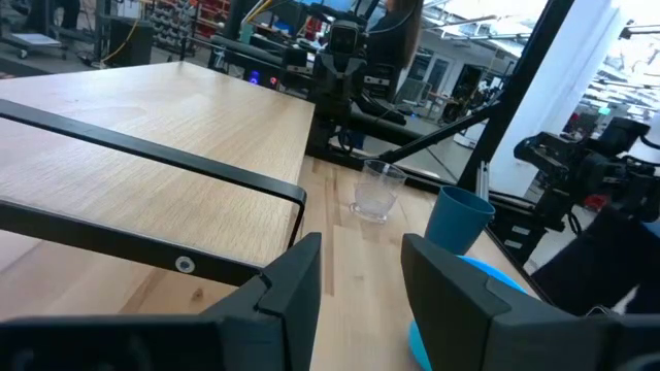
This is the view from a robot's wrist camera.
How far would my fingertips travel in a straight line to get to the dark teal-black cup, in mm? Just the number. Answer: 411
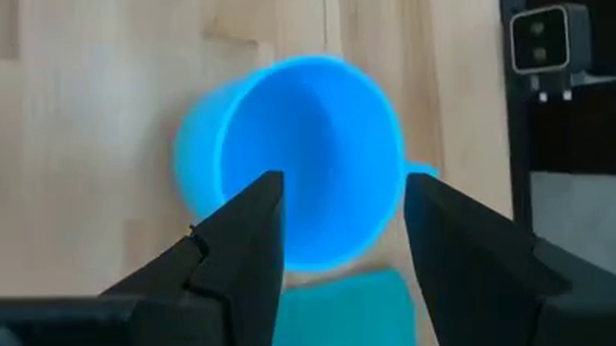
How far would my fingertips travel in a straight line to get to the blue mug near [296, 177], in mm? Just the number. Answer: 161
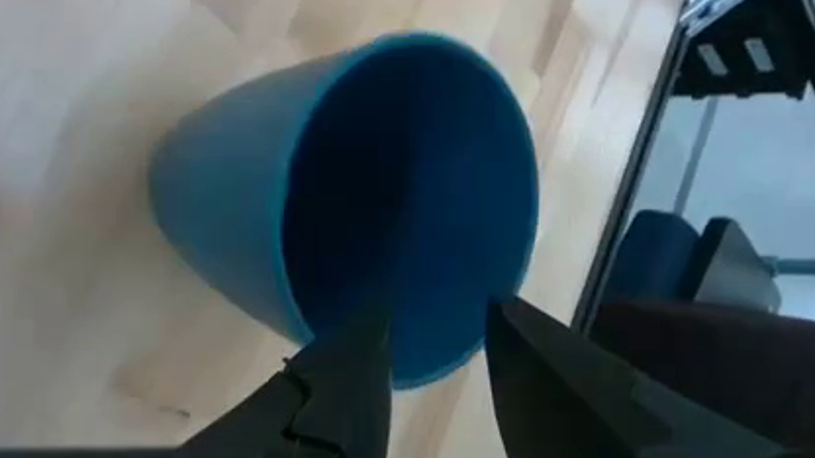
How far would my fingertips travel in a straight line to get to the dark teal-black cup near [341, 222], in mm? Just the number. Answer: 93
